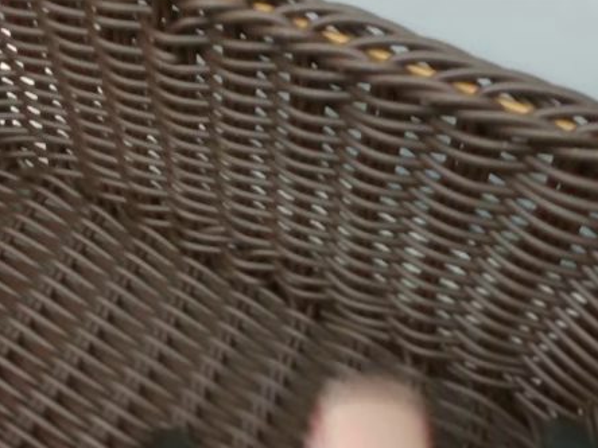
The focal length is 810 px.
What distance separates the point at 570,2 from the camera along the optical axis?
0.911ft

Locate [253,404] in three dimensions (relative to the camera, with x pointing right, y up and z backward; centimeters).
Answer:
(-1.3, -5.3, -23.9)

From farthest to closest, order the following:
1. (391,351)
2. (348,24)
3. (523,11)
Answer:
1. (523,11)
2. (391,351)
3. (348,24)

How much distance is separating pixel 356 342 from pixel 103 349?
0.253 feet

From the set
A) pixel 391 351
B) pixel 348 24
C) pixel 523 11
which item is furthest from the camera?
pixel 523 11

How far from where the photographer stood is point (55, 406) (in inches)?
9.52

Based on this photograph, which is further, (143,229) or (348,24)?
(143,229)

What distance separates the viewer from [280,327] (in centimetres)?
25.0

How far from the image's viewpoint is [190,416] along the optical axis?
0.238m

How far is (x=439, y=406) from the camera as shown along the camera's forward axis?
0.771ft

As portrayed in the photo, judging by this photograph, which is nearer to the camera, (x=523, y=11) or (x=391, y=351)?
(x=391, y=351)

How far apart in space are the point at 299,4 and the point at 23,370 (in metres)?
0.140

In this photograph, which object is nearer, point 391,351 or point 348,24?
point 348,24

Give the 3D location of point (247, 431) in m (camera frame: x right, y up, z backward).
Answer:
(-0.015, -0.060, -0.235)

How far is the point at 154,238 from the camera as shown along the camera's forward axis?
0.267m

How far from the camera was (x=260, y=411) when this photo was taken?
23.8cm

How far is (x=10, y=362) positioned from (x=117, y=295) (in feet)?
0.121

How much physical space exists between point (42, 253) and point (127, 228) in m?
0.027

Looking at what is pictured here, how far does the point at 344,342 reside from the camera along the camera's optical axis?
24.6cm

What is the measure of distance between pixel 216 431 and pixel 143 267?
58 mm

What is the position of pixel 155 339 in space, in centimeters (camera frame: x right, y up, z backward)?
(-4.4, -3.6, -25.0)

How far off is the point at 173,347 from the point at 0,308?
55 millimetres

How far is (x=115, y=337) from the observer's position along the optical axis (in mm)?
252
